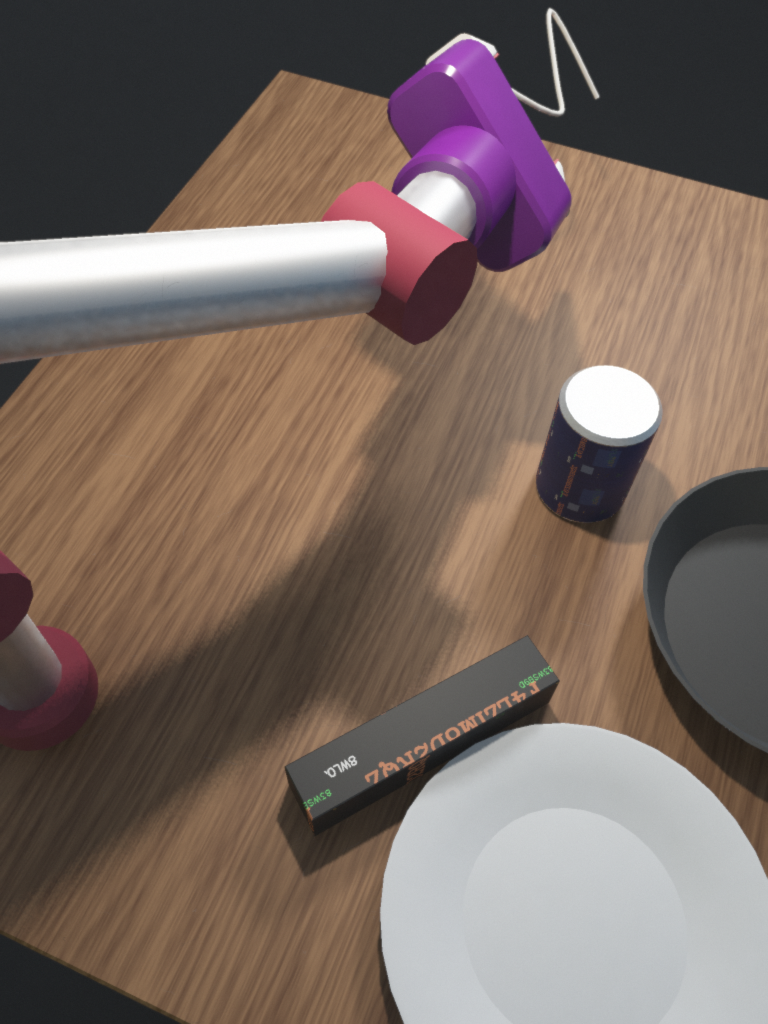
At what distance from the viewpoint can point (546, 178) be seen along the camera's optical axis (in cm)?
57.9

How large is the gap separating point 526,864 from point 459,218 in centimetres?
39.7

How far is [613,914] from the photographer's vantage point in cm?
55.8

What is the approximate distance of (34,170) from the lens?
2103mm

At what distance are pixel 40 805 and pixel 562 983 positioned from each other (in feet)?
1.14

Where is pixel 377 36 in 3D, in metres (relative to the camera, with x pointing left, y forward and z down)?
(0.018, 2.439, -1.290)

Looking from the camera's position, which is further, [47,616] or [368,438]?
[368,438]

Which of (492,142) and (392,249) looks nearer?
(392,249)

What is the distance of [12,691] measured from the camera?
56.0cm

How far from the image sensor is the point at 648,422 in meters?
0.63

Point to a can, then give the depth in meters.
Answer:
(597,442), 0.627 meters

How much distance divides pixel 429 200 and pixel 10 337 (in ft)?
0.79

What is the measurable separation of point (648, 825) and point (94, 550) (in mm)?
445

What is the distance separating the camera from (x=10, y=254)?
1.147 ft

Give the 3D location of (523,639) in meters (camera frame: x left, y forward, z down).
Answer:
(-0.095, 0.614, 0.087)

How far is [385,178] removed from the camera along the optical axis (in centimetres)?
94.0

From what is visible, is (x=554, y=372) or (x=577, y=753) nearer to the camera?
(x=577, y=753)

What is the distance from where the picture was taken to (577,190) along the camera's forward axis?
937 mm
